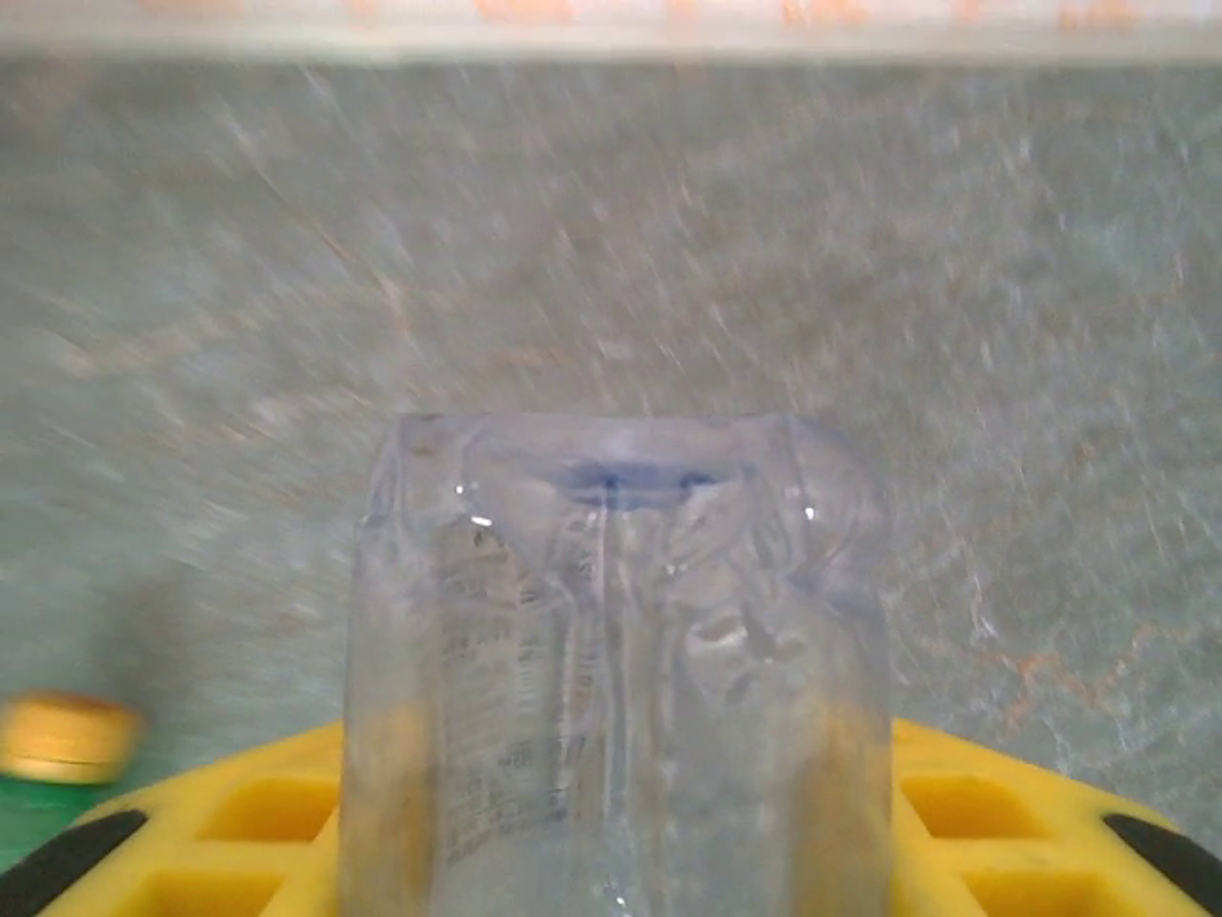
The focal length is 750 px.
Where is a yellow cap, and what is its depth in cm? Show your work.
Pixel: (62, 736)
Opposite edges: (65, 782), (73, 695)
Span in pixels = sqrt((73 - 65)^2 + (782 - 695)^2) = 87 px
Real span: about 2.1 cm
Distance from the camera = focal length * real span / span in pixels = 750 * 2.1 / 87 = 18.1 cm
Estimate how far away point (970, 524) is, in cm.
27.6
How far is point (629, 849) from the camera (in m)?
0.06
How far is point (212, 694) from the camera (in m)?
0.23
